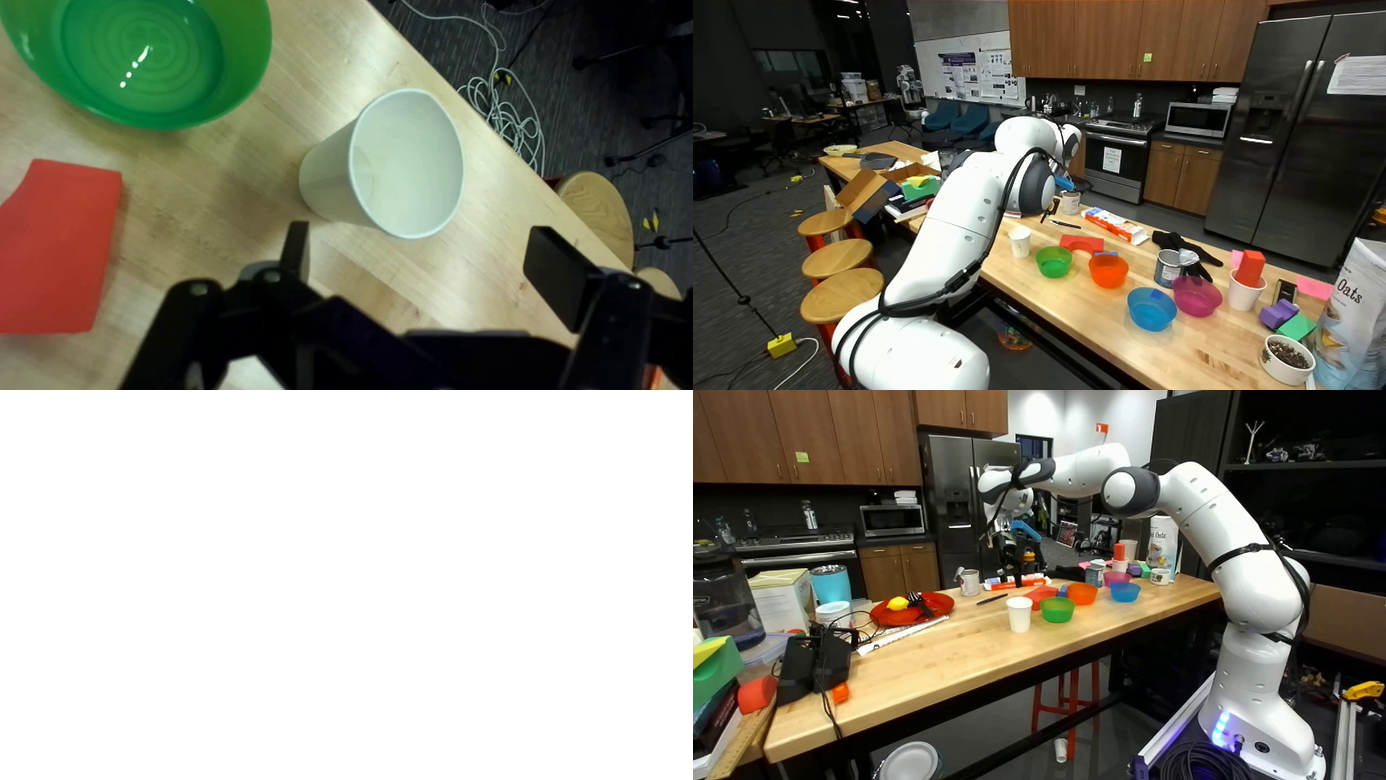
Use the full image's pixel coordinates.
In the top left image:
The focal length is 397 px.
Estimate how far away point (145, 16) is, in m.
0.24
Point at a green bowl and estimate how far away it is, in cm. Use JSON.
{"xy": [246, 65], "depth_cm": 23.8}
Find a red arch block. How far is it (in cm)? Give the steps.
Pixel: (57, 248)
Edge pixels: (39, 334), (67, 162)
Apparent span = sqrt((67 - 39)^2 + (334 - 162)^2) = 174 px
Real span ≈ 7.7 cm
Depth = focal length * real span / apparent span = 397 * 7.7 / 174 = 17.6 cm
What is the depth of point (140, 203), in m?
0.23
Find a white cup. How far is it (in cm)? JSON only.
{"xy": [333, 182], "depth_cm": 20.9}
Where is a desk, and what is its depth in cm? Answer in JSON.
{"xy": [319, 82], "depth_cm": 29.1}
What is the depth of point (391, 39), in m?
0.33
